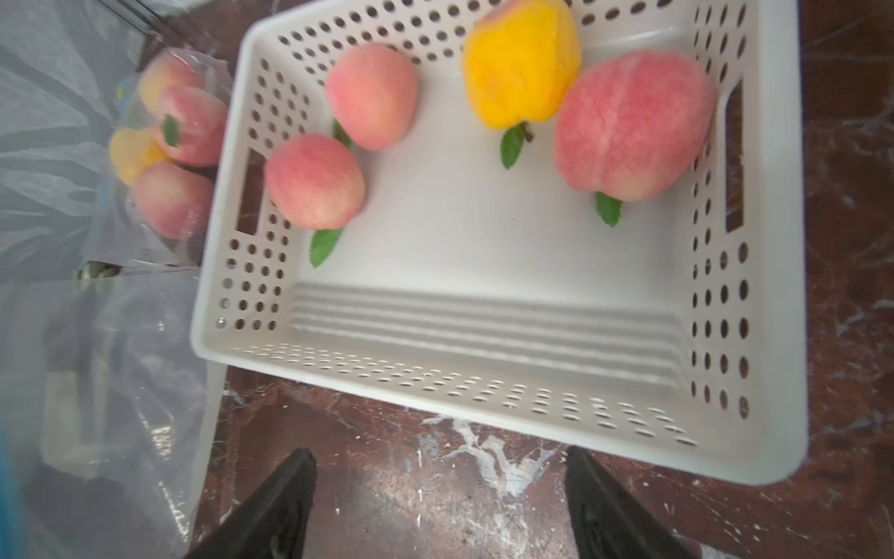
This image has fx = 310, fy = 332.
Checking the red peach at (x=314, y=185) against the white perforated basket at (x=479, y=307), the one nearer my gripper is the white perforated basket.
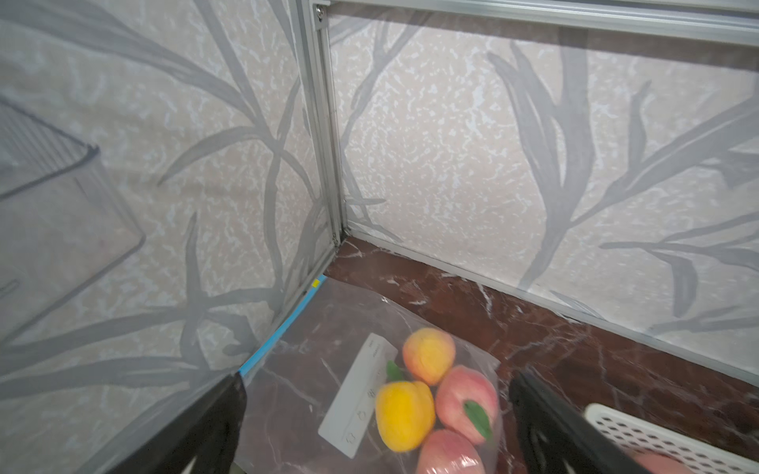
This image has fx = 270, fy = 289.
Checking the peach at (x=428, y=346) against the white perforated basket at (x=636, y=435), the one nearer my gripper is the peach.
